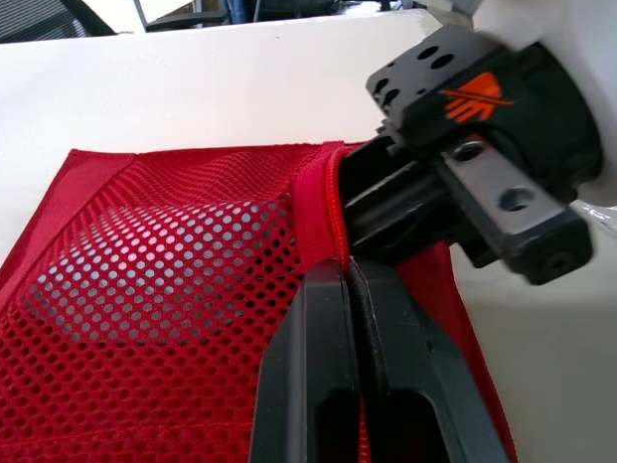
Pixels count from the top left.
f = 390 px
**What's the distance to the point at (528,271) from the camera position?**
69 millimeters or so.

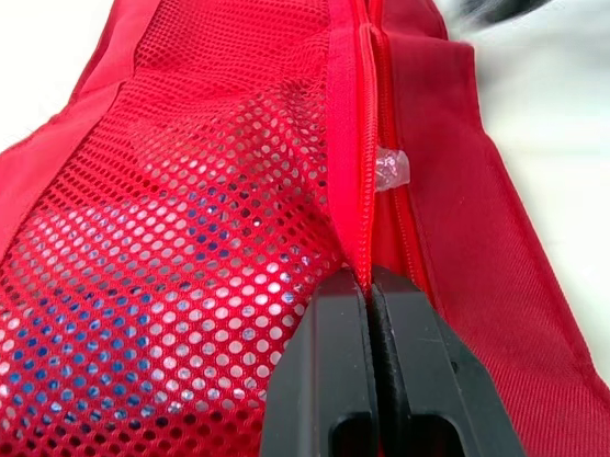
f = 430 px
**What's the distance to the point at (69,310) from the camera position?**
103 millimeters or so.

